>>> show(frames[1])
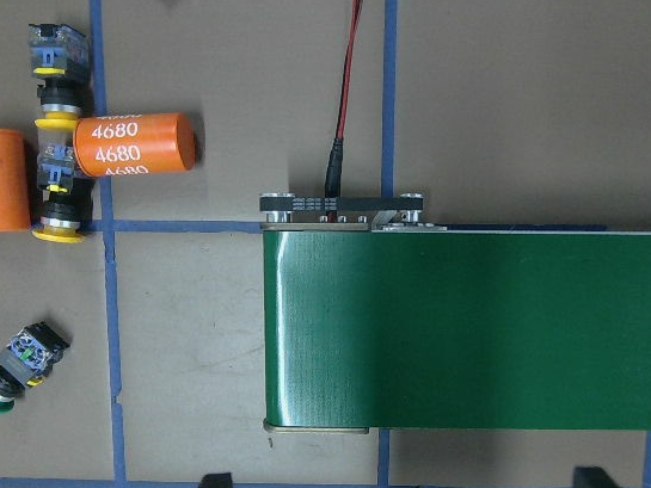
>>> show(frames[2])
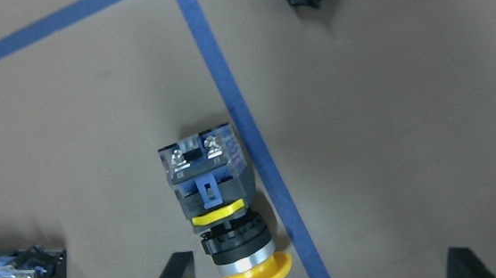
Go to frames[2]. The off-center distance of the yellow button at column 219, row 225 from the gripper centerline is 4.3 centimetres to the left.
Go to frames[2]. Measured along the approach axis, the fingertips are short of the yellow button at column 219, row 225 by 3.3 centimetres.
